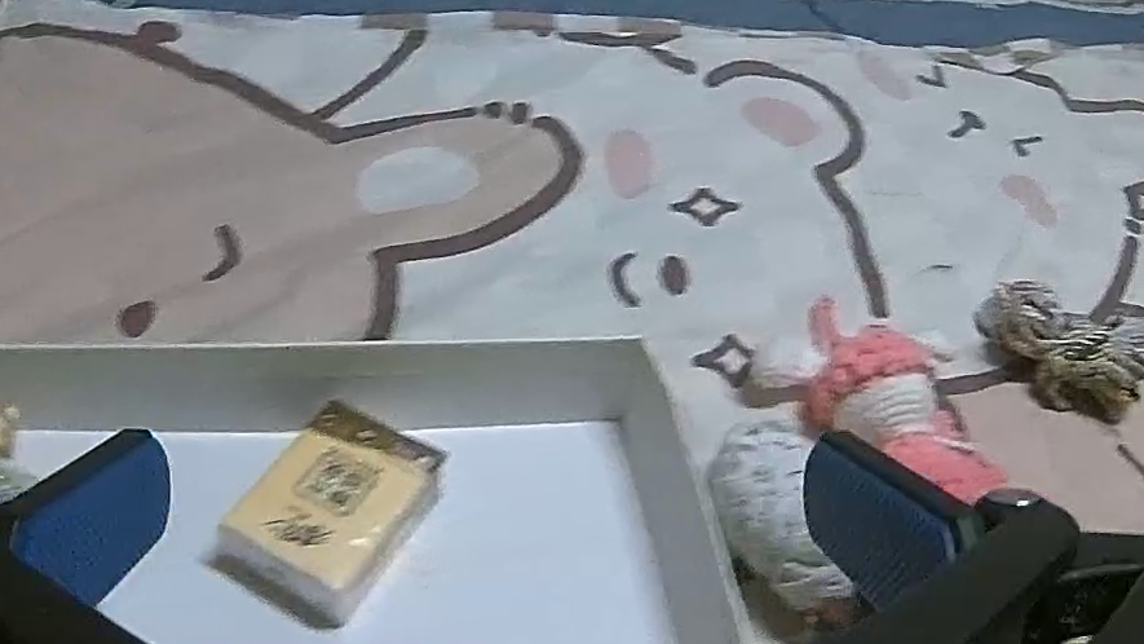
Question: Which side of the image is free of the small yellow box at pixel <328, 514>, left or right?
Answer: Right

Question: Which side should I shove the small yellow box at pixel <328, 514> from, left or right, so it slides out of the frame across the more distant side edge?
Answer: Left

